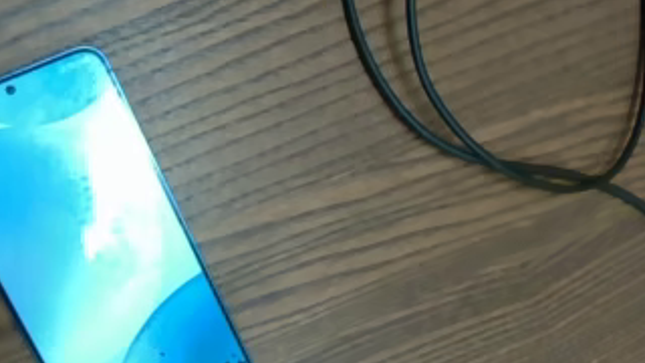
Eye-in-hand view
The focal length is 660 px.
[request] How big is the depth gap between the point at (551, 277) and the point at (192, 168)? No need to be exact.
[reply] 0.07 metres
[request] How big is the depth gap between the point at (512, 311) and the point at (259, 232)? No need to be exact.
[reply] 0.05 metres
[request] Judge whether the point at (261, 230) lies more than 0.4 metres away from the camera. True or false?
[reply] false
